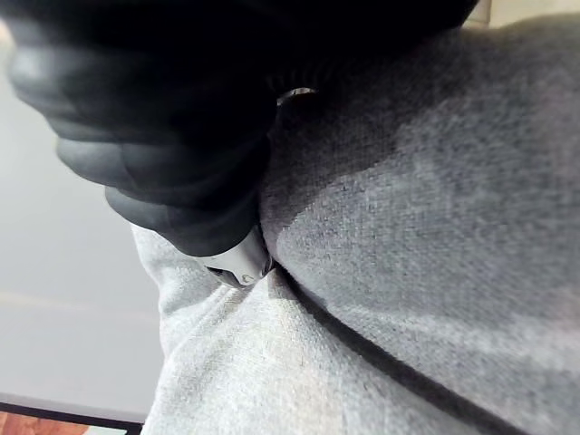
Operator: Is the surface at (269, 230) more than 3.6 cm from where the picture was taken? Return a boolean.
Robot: true
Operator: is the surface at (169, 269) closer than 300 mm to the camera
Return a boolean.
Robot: true
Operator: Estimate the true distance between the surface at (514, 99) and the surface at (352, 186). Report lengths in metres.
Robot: 0.031 m
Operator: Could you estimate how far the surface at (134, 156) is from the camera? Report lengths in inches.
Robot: 2.1 in
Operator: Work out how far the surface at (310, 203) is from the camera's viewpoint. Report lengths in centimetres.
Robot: 6.9 cm
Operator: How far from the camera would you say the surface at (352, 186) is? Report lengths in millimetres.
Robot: 64 mm
